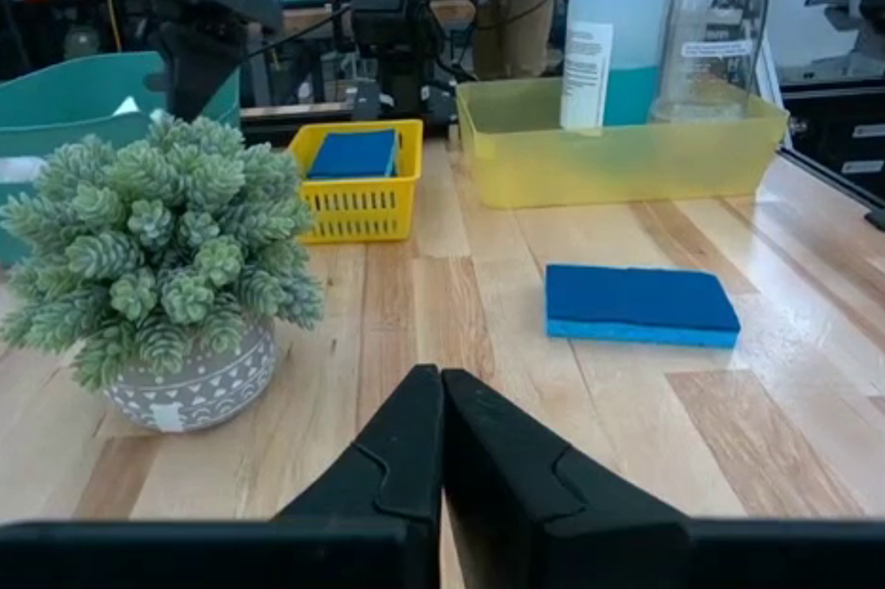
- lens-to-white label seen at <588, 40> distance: 21.3 inches.
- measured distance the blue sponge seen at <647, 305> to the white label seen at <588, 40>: 11.6 inches.
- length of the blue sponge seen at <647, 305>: 4.1 inches.
